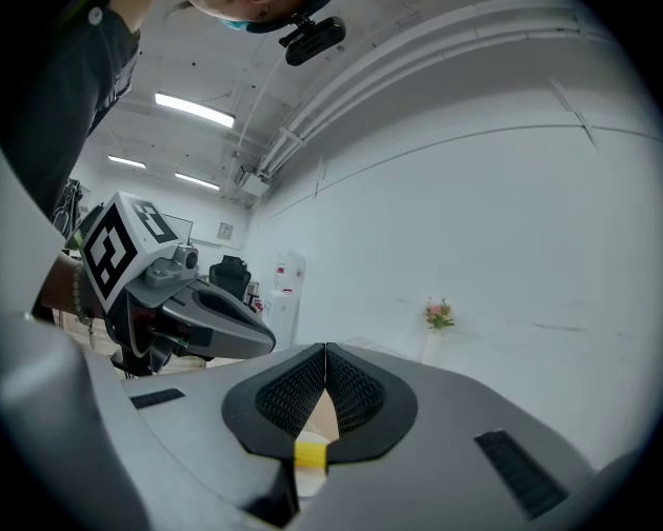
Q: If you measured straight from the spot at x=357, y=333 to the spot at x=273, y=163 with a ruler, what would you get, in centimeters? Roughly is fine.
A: Around 270 centimeters, point to point.
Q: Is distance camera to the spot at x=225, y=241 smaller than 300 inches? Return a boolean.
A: True
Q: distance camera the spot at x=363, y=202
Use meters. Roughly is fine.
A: Around 1.25 meters.
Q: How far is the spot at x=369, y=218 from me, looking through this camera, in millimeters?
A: It's roughly 1170 millimeters from the lens.
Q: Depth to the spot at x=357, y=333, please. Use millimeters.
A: That's 1060 millimeters.
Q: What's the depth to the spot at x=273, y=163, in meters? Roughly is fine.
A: It's roughly 2.25 meters from the lens.
